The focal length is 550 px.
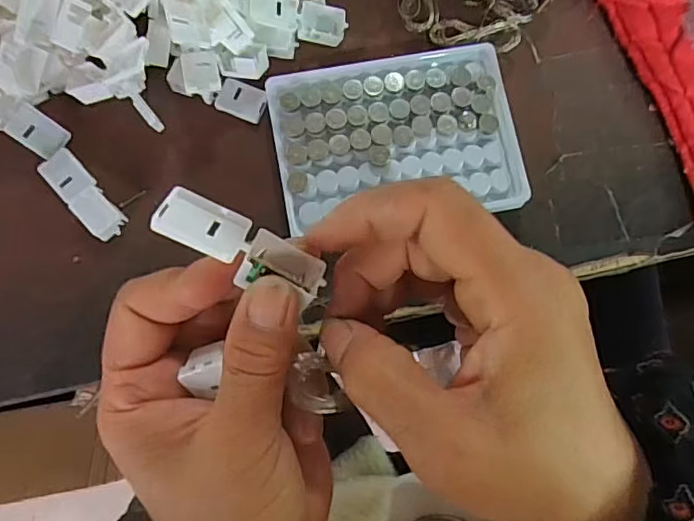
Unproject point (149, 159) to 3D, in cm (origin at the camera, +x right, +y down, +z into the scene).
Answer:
(-11.1, -5.7, 31.5)

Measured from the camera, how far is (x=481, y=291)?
15.7 cm

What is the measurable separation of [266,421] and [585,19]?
304 mm

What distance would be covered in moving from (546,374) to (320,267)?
8.0 cm

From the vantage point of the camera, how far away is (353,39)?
0.33m

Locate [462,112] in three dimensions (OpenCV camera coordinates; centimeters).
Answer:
(6.4, -8.2, 30.3)

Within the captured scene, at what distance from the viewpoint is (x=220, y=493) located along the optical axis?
172 mm

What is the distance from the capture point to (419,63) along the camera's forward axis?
1.023 ft

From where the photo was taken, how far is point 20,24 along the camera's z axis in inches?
10.81

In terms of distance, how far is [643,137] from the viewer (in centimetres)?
32.0

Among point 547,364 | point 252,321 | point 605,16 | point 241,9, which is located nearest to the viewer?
point 547,364

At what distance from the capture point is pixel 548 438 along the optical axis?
0.15 m

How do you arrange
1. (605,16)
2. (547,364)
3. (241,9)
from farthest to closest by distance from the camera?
(605,16)
(241,9)
(547,364)

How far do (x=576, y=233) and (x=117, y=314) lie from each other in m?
0.24

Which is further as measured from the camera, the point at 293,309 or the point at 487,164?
the point at 487,164

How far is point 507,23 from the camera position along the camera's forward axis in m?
0.32

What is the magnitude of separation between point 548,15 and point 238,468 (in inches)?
12.06

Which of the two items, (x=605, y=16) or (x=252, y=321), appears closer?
(x=252, y=321)

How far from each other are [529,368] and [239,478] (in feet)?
0.30

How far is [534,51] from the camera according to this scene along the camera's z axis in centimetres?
32.5

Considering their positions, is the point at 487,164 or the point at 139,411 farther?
the point at 487,164

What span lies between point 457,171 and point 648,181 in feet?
0.38

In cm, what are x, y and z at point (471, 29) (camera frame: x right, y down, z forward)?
(7.4, -13.7, 32.6)
